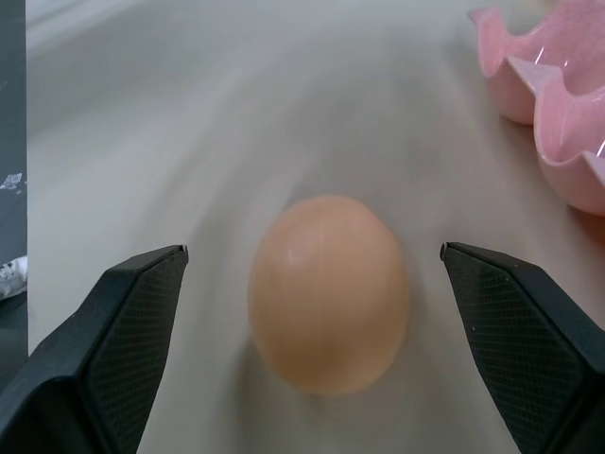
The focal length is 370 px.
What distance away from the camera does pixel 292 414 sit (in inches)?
3.81

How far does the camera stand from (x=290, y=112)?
0.546 ft

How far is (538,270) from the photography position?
0.07 metres

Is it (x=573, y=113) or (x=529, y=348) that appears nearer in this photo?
(x=529, y=348)

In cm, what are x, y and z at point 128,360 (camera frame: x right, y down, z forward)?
(-3.0, 2.4, 6.6)

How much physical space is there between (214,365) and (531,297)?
0.08 meters

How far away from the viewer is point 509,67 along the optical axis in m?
0.13

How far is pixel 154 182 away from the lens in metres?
0.15

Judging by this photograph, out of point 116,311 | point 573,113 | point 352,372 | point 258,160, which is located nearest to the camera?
point 116,311

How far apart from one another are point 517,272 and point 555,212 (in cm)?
6.7

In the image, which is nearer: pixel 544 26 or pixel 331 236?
pixel 331 236

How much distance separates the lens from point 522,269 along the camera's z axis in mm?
73

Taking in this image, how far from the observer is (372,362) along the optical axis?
89 mm

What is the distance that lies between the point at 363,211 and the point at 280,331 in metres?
0.04

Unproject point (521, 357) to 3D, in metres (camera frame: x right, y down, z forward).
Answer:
(0.041, 0.024, 0.068)

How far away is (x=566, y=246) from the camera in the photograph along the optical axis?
0.12 meters

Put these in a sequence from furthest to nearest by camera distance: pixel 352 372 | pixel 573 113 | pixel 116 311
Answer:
pixel 573 113, pixel 352 372, pixel 116 311

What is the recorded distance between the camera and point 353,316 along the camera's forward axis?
85 millimetres

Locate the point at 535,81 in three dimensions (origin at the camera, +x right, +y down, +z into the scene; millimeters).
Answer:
(78, -47, 121)

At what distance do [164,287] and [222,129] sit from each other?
0.10 metres

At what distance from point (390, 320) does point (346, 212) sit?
1.15 inches

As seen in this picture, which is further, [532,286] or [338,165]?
[338,165]
